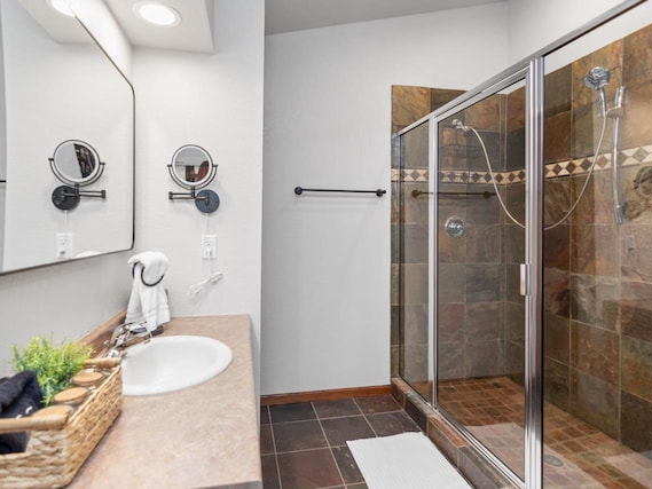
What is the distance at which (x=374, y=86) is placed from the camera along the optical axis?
8.22ft

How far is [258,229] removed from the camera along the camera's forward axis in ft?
5.98

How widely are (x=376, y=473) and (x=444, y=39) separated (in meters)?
2.81

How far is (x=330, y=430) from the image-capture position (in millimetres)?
2110

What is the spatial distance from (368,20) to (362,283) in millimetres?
1834

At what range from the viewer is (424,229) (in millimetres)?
2383

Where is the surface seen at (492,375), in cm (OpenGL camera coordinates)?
(100, -79, -218)

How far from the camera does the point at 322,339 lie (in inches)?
98.0

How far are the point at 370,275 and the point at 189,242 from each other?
1.29 metres

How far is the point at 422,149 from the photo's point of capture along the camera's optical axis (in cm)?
236

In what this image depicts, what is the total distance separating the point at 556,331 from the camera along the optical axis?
6.34ft

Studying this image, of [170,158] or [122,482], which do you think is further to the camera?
[170,158]

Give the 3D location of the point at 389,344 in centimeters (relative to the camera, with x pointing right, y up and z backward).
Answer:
(45, -72, -258)

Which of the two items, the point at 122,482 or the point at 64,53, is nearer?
the point at 122,482

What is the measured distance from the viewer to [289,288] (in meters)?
2.42

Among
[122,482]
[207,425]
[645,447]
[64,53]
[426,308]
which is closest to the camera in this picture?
[122,482]

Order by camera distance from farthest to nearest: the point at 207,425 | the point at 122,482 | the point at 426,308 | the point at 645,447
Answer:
1. the point at 426,308
2. the point at 645,447
3. the point at 207,425
4. the point at 122,482

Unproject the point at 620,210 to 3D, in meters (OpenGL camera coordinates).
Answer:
(1.48, 0.17, -1.85)

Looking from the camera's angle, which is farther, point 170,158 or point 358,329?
point 358,329

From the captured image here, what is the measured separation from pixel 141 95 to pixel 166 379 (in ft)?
4.44

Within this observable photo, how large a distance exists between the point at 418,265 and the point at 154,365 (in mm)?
1729

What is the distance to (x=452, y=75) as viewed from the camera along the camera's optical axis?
2630mm

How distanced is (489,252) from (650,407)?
3.28 feet
